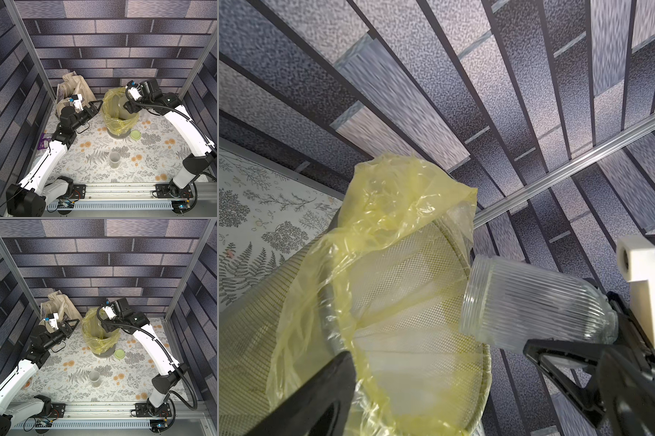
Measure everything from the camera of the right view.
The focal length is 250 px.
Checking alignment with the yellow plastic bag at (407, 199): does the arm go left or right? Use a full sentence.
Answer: To center on the yellow plastic bag at (407, 199), the arm must translate left.
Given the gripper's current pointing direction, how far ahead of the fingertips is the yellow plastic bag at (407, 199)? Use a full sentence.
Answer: Ignoring sideways offset, the yellow plastic bag at (407, 199) is ahead of the fingertips along the gripper's pointing direction by 0.108 m.
